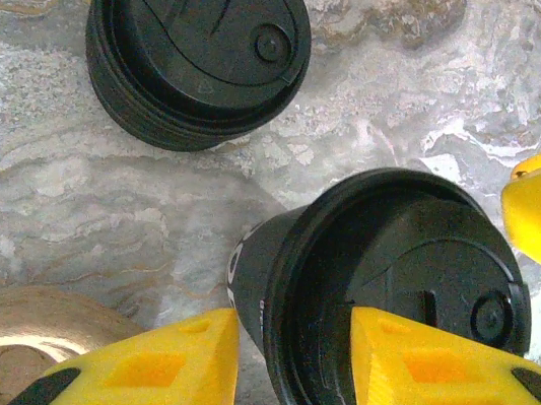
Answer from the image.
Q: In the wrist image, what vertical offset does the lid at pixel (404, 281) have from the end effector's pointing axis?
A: 0.5cm up
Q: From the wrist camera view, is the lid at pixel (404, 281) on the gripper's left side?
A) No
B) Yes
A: A)
